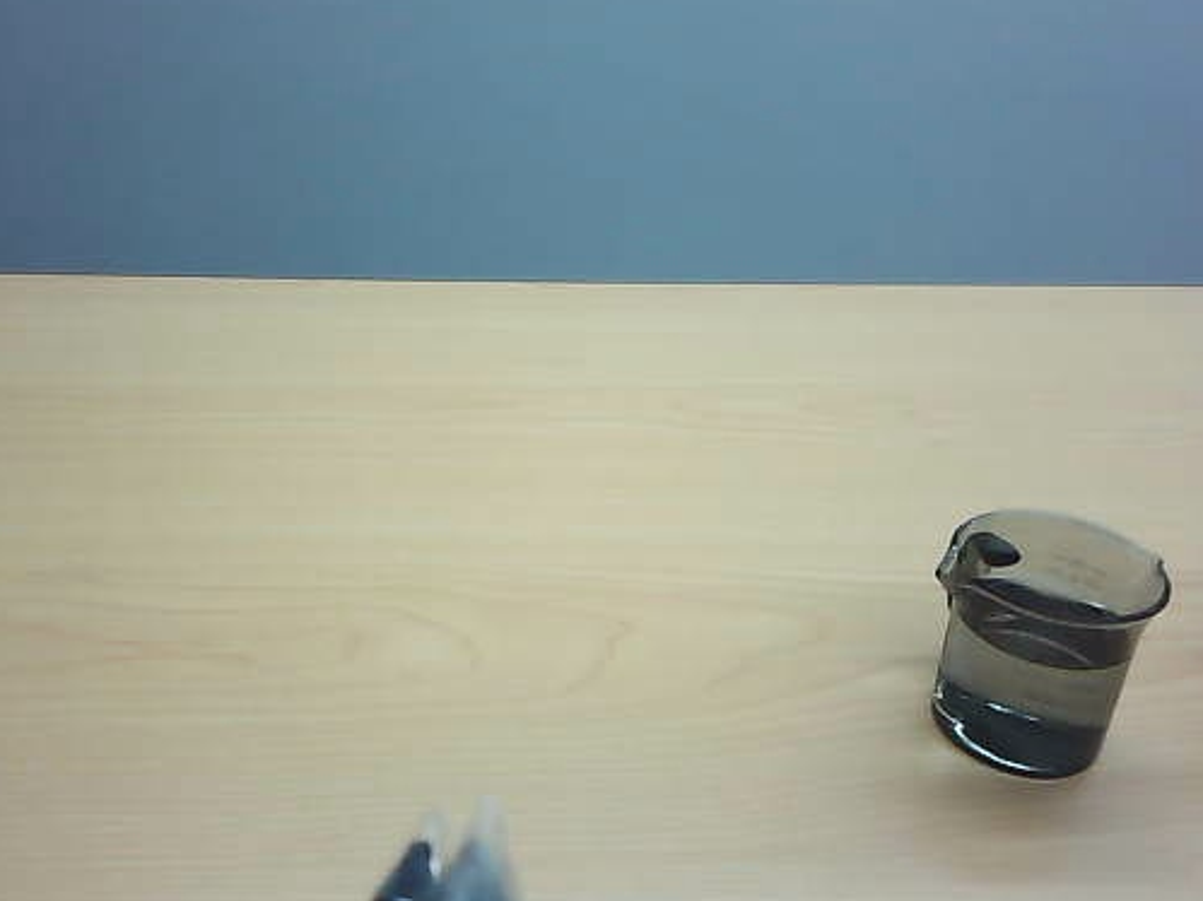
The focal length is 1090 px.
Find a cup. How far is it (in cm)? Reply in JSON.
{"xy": [1054, 593], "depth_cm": 32.3}
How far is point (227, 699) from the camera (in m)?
0.351
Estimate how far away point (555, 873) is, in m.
0.293
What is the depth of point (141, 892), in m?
0.285
